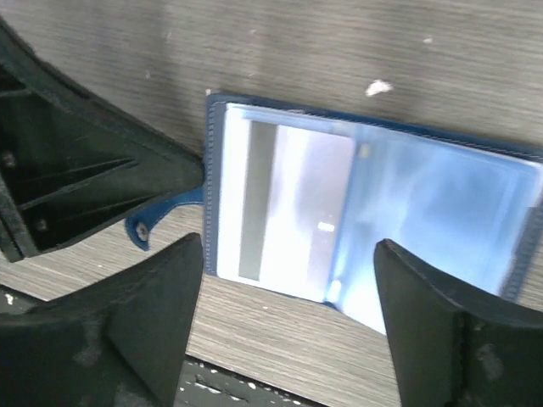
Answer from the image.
> So how far is point <417, 198> from point <187, 186>, in centimetres? Roughly is fine.
11 centimeters
> depth from camera for point <98, 247>
In centimetres, please. Roughly is fine.
24 centimeters
> How big is the depth gap between point <187, 186> and point <94, 162>, in centimetres? Roughly is fine.
3 centimeters
